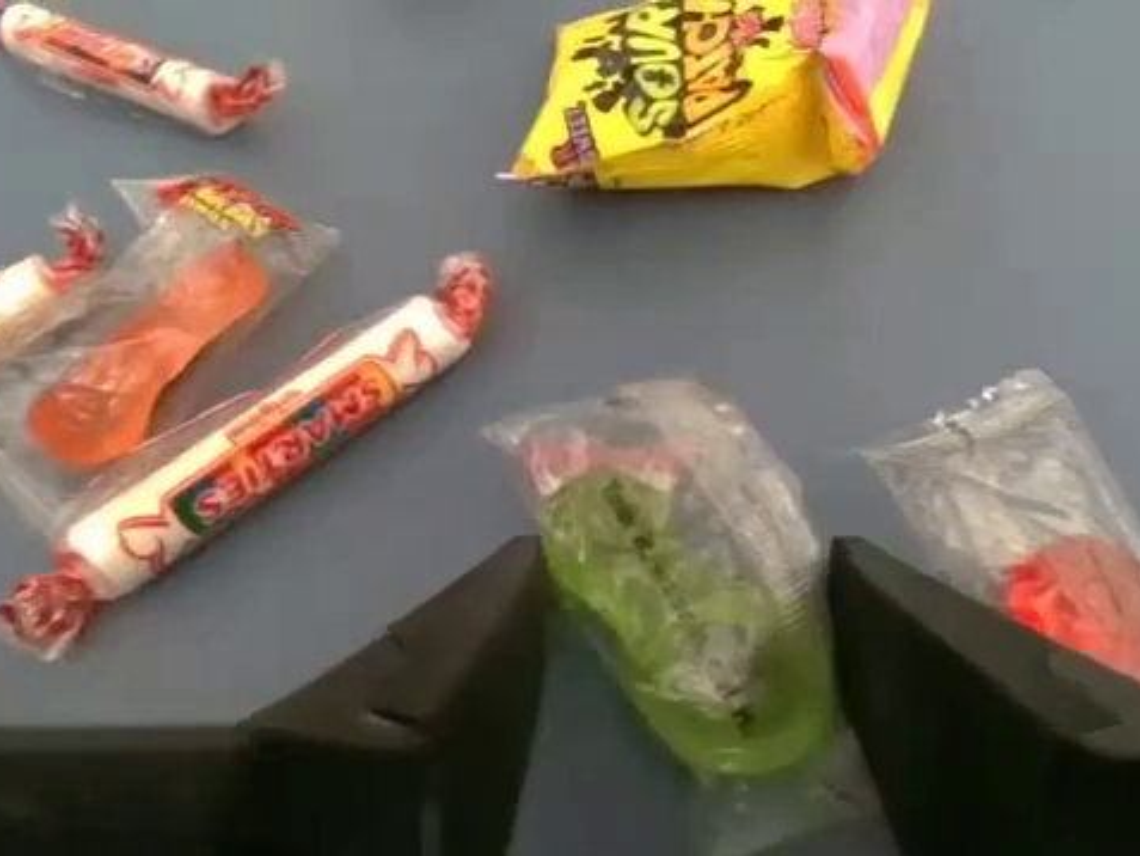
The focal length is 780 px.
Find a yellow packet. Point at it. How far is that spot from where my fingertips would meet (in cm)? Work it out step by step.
Where the fingertips would meet: pixel (696, 565), depth ~ 10.9 cm
Yellow packet: pixel (725, 99), depth ~ 13.5 cm
Forward = object depth - fingertip depth = 13.5 - 10.9 = 2.6 cm
Right of the fingertips ~ 0.8 cm
Down from the fingertips ~ -7.7 cm
Straight-line distance = sqrt(forward**2 + right**2 + down**2) = sqrt(2.6**2 + 0.8**2 + (-7.7)**2) = 8.2 cm
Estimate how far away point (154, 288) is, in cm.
13.0
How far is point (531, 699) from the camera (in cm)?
9.3
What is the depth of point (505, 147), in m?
0.155
